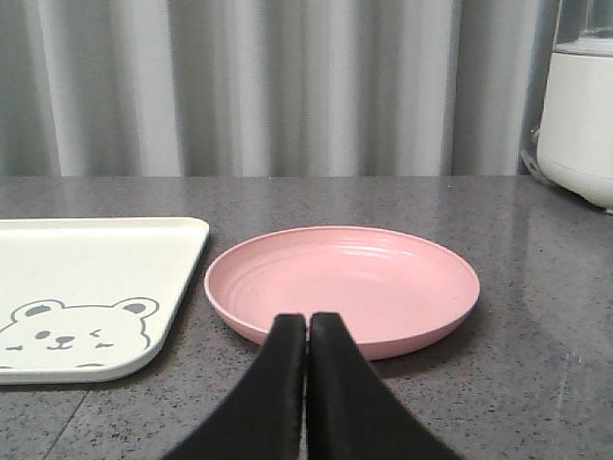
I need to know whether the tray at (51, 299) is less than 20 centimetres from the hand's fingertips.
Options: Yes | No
No
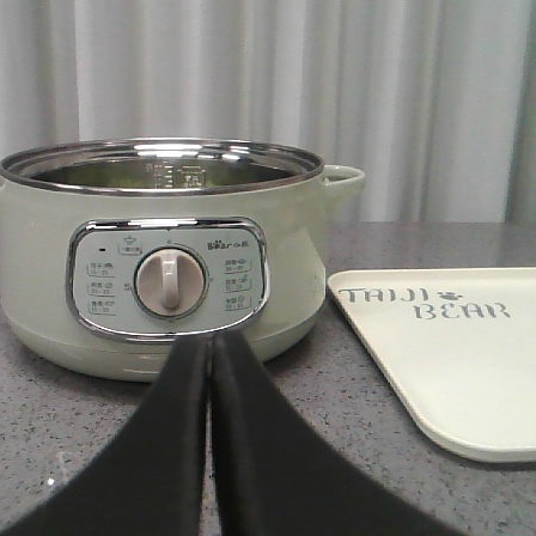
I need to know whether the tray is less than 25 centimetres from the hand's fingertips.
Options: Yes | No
No
